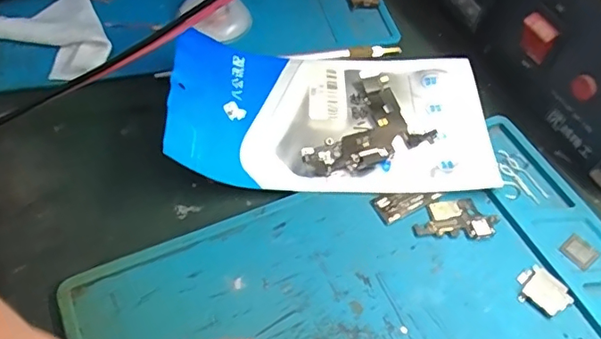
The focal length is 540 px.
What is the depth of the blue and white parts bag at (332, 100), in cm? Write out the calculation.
Edges: (167, 105), (490, 139)
True size ≈ 16.8 cm
Size in the image = sqrt((490 - 167)^2 + (139 - 105)^2) = 325 px
Distance = focal length * true size / size in the image = 540 * 16.8 / 325 = 27.9 cm
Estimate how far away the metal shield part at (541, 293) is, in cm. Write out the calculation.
Edges: (519, 274), (563, 310)
True size ≈ 2.6 cm
Size in the image = sqrt((563 - 519)^2 + (310 - 274)^2) = 57 px
Distance = focal length * true size / size in the image = 540 * 2.6 / 57 = 24.6 cm
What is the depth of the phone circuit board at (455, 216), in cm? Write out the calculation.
Edges: (412, 227), (495, 230)
True size ≈ 4.1 cm
Size in the image = sqrt((495 - 412)^2 + (230 - 227)^2) = 83 px
Distance = focal length * true size / size in the image = 540 * 4.1 / 83 = 26.7 cm
